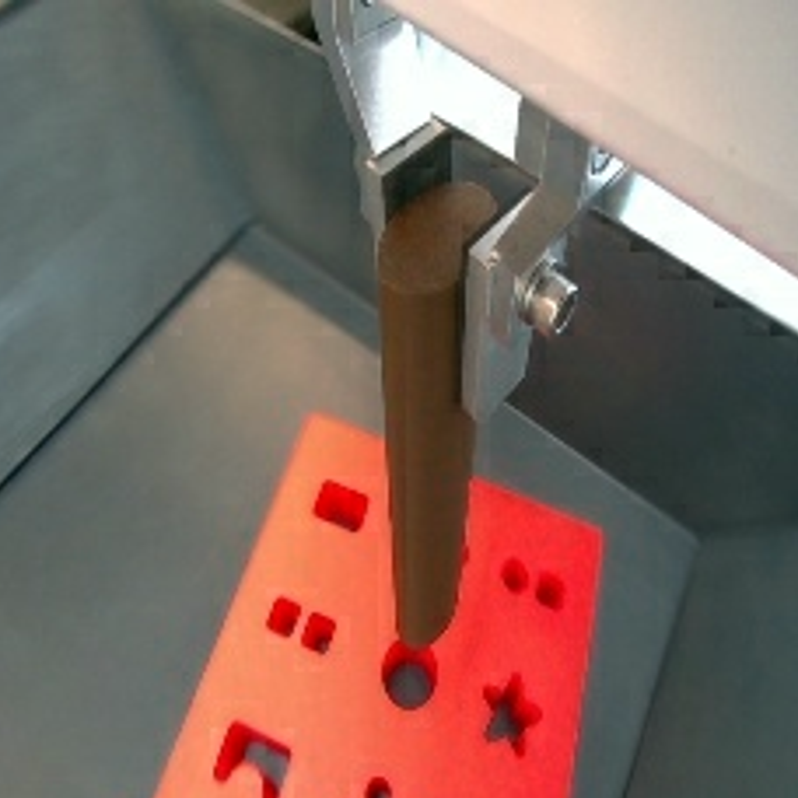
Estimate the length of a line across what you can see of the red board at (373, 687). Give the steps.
True size ≈ 22.6 cm
Opposite edges: (226, 628), (570, 766)
Size in the image = √((570 - 226)² + (766 - 628)²) = 371 px
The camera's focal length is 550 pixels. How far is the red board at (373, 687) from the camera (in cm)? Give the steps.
Distance from the camera = focal length × true size / size in the image = 550 × 22.6 / 371 = 33.5 cm
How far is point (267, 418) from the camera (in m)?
0.476
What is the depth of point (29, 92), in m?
0.450
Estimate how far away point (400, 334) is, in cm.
12.8
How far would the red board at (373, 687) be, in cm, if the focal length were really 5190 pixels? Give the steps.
Distance from the camera = focal length × true size / size in the image = 5190 × 22.6 / 371 = 316.2 cm
